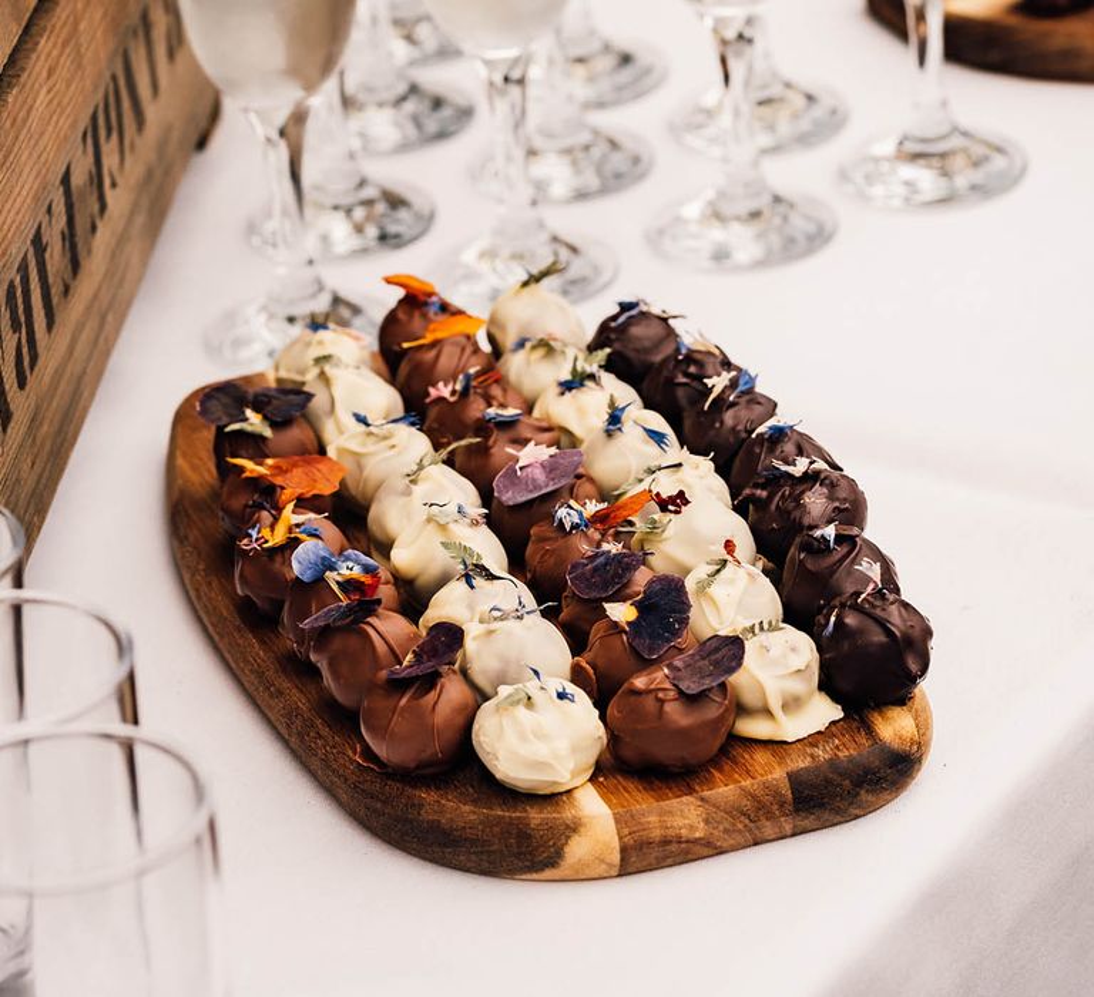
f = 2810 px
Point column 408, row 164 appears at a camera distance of 112.4 cm.
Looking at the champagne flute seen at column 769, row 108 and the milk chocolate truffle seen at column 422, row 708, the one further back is the champagne flute.
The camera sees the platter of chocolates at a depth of 75.4 cm.
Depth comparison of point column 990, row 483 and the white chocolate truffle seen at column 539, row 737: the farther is point column 990, row 483.
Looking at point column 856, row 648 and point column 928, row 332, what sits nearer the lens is point column 856, row 648.
